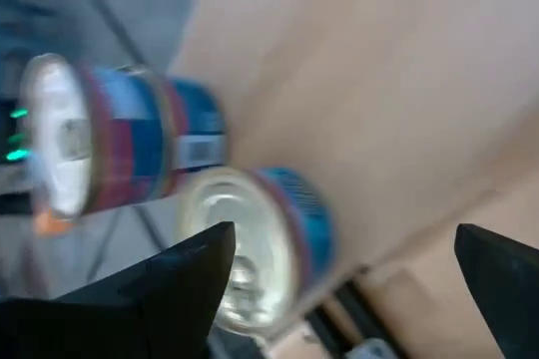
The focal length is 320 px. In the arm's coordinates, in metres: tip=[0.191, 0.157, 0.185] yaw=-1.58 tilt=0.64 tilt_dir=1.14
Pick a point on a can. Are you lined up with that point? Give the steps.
Can: pixel (263, 198)
Spot straight below the gripper: (390, 215)
Offset right in the picture ≈ -0.040 m
Offset up in the picture ≈ 0.010 m
Picture right, in the arm's axes = (cos(yaw), sin(yaw)) = (cos(-1.58), sin(-1.58)) = (-0.009, -1.000)
Picture up, in the arm's axes = (-sin(yaw), cos(yaw)) = (1.000, -0.009)
Move = offset right × picture right + offset up × picture up = -0.040 × (-0.009, -1.000) + 0.010 × (1.000, -0.009) = (0.010, 0.040) m
Target = tip + move = (0.191, 0.157) + (0.010, 0.040) = (0.201, 0.197) m
Length of the move = √(0.010² + 0.040²) = 0.041 m
Lined up (within 0.02 m)? 0.041 ≥ 0.02, so no
